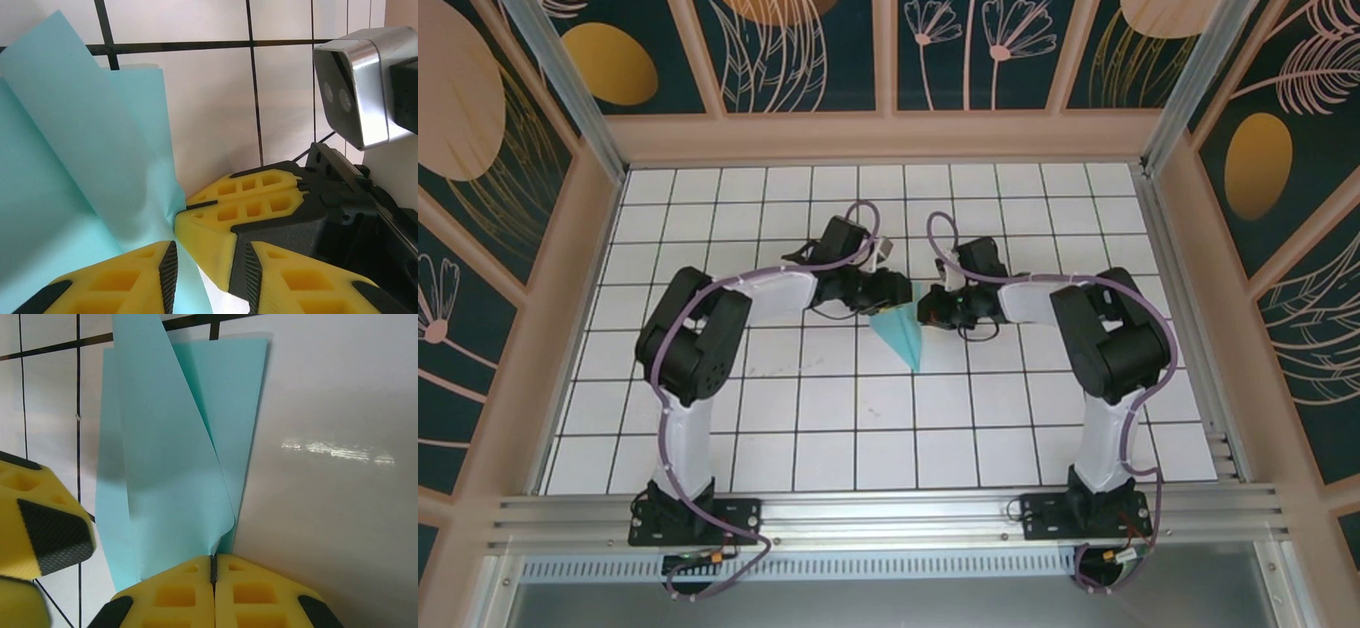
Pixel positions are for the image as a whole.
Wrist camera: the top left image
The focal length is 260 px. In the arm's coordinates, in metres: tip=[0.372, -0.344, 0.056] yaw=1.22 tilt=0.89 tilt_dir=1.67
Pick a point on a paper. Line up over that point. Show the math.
Paper: pixel (78, 182)
Where the gripper would land: (149, 226)
Gap right in the image ≈ -0.029 m
Gap up in the image ≈ 0.024 m
Image right, in the arm's axes = (cos(yaw), sin(yaw)) = (cos(1.22), sin(1.22)) = (0.344, 0.939)
Image up, in the arm's axes = (-sin(yaw), cos(yaw)) = (-0.939, 0.344)
Move = gap right × image right + gap up × image up = -0.029 × (0.344, 0.939) + 0.024 × (-0.939, 0.344) = (-0.033, -0.019) m
Target = tip + move = (0.372, -0.344) + (-0.033, -0.019) = (0.339, -0.363) m
Length of the move = √((-0.033)² + (-0.019)²) = 0.038 m
Lined up before the move (within 0.02 m)? 0.038 ≥ 0.02, so no
